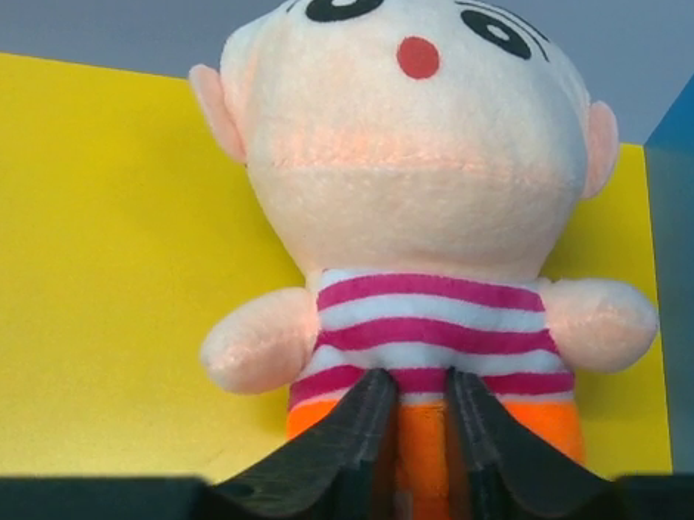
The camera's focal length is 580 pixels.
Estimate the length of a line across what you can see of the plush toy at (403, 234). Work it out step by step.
Real span: about 14.1 cm
Endpoints: (233, 34), (582, 444)
Span in the image = sqrt((582 - 233)^2 + (444 - 34)^2) = 538 px
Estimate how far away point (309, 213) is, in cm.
14.0
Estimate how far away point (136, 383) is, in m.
0.190
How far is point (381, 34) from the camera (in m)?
0.137
